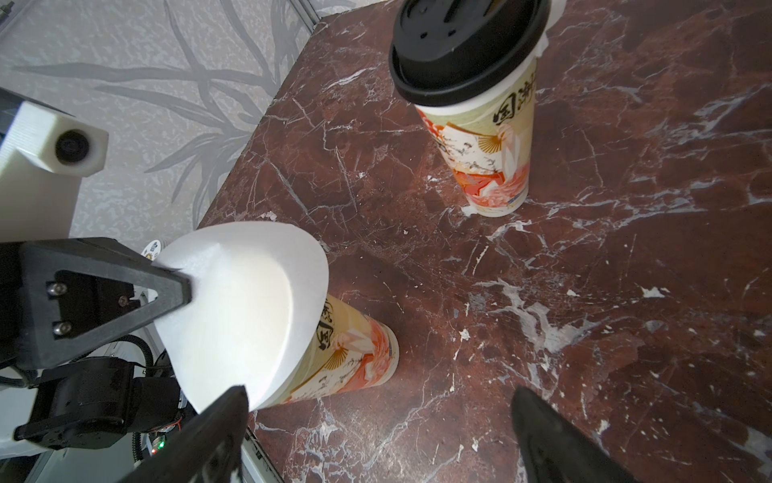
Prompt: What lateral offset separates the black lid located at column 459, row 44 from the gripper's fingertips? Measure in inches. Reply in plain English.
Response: In the left-right direction, the black lid located at column 459, row 44 is displaced from the claw by 1.5 in to the right.

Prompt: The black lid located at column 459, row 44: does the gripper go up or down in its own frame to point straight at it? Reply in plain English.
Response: For pointing at the black lid located at column 459, row 44, the required vertical shift in gripper coordinates is up.

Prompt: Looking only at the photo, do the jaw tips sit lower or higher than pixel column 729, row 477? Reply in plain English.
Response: In the photo, the jaw tips appear higher than pixel column 729, row 477.

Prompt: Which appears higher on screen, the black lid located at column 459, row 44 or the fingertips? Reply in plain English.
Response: The black lid located at column 459, row 44 is higher in the image.

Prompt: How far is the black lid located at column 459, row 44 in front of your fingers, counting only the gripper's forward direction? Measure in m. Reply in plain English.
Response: Ignoring sideways offset, the black lid located at column 459, row 44 is ahead of the fingertips along the gripper's pointing direction by 0.096 m.

